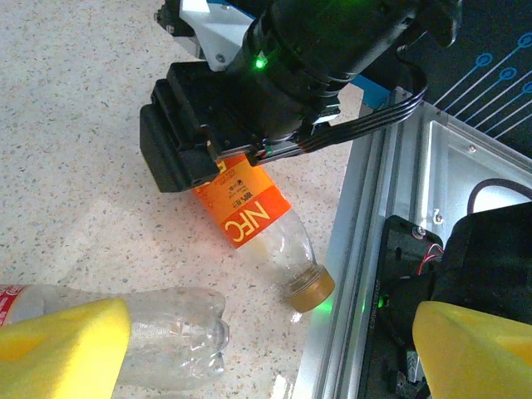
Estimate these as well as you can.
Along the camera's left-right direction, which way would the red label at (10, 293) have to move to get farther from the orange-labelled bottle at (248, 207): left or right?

left

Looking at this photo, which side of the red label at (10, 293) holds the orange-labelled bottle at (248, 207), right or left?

right

